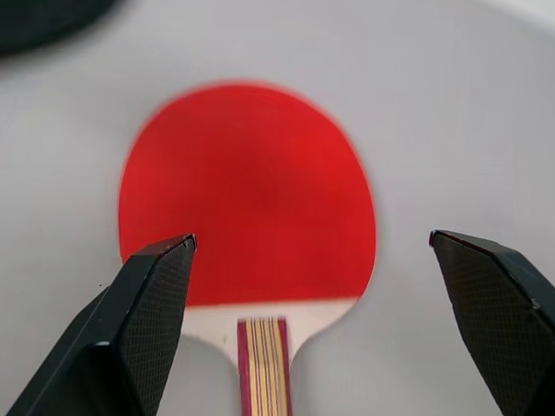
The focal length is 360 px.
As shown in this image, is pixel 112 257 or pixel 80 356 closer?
pixel 80 356

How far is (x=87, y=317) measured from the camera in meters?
0.06

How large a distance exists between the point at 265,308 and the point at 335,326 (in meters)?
0.04

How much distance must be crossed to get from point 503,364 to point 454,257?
0.03 m

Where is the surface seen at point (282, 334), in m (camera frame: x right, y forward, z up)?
(0.003, 0.204, -0.072)

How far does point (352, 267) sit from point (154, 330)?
171 mm

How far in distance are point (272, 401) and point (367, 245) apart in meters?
0.11

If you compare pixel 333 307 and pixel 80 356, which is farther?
pixel 333 307

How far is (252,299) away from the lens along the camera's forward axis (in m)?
0.21

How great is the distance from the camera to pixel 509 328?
0.07 meters

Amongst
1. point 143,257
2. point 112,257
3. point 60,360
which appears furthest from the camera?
point 112,257

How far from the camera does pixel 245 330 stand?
20.1cm

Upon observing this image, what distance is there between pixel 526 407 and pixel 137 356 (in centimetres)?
7.1

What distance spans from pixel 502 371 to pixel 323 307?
14.6cm

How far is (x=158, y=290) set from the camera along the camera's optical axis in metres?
0.07

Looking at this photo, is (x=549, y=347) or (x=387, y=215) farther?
(x=387, y=215)

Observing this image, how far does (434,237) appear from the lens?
0.11m

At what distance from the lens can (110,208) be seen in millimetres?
207

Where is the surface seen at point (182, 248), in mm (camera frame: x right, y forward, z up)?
(-25, 94, -10)

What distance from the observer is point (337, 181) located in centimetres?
24.6

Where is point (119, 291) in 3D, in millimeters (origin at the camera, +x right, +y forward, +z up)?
(-30, 68, -16)

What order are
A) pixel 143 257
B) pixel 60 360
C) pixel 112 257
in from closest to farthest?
pixel 60 360
pixel 143 257
pixel 112 257

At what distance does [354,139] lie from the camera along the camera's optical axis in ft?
0.87
